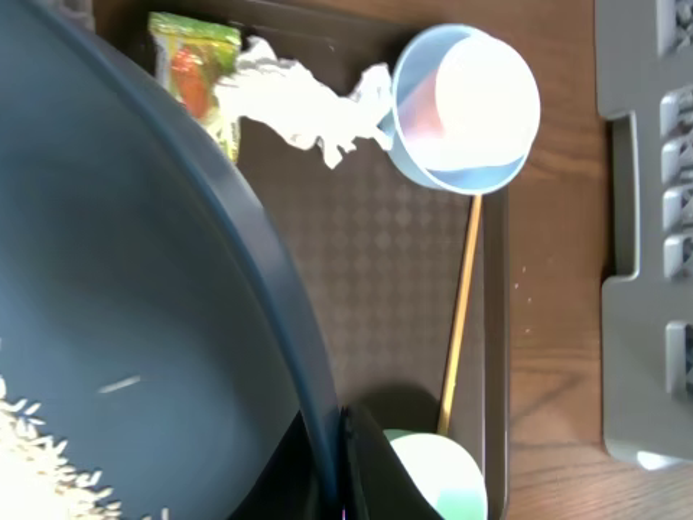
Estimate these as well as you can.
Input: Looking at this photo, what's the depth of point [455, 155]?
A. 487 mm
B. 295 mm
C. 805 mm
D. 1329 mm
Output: B
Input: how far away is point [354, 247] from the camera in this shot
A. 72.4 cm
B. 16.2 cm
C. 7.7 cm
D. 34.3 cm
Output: D
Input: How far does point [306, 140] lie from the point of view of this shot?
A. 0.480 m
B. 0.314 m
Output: B
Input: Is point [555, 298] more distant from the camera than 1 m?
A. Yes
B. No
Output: B
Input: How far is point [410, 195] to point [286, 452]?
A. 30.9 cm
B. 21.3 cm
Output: A
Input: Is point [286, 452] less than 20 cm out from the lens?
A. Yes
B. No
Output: A
